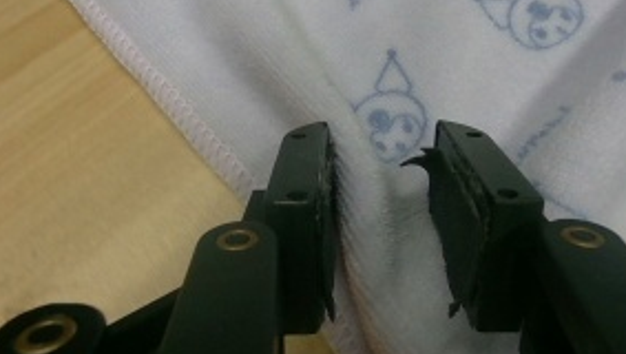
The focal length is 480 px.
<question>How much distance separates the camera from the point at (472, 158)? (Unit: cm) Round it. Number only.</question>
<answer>9</answer>
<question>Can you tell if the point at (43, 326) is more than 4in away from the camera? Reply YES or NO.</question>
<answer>NO</answer>
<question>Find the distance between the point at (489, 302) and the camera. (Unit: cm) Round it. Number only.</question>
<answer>8</answer>
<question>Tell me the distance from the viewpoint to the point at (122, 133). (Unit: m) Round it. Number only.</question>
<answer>0.12</answer>
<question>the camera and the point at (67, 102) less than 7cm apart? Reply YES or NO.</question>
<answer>NO</answer>
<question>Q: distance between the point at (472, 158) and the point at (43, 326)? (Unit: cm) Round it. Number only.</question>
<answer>7</answer>
